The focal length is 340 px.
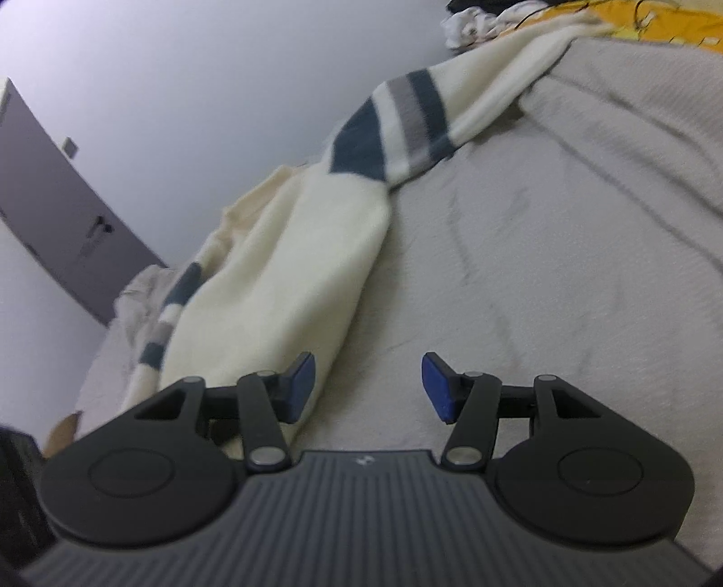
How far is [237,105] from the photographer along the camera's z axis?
1.00m

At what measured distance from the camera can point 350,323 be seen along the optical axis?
0.29m

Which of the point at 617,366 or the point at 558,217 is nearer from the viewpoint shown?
the point at 617,366

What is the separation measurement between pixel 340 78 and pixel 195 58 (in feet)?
1.77

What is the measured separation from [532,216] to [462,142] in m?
0.18

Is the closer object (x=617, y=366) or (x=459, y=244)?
(x=617, y=366)

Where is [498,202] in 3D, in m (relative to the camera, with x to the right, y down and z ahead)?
(0.117, -0.078, 0.286)

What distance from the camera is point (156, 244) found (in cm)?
140.6

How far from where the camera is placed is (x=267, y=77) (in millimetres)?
941

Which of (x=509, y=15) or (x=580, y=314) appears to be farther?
(x=509, y=15)

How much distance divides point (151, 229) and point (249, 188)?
1.953ft

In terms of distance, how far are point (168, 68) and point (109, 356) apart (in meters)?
1.02

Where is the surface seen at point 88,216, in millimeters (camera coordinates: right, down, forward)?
(-1476, -368, 1260)

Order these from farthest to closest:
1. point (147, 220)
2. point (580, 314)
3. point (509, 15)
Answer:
point (147, 220), point (509, 15), point (580, 314)

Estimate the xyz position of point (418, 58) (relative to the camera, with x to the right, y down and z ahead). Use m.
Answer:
(0.155, -0.750, 0.908)

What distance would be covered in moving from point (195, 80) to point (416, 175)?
105.4cm

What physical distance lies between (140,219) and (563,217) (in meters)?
1.68

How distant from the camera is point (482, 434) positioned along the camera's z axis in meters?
0.06

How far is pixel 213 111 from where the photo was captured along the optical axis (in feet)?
3.31

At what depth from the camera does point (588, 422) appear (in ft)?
0.20

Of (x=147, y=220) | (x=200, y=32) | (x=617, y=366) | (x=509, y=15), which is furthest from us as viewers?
(x=147, y=220)

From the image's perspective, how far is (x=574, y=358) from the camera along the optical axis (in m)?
0.16

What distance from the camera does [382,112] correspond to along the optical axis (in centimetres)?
41.1
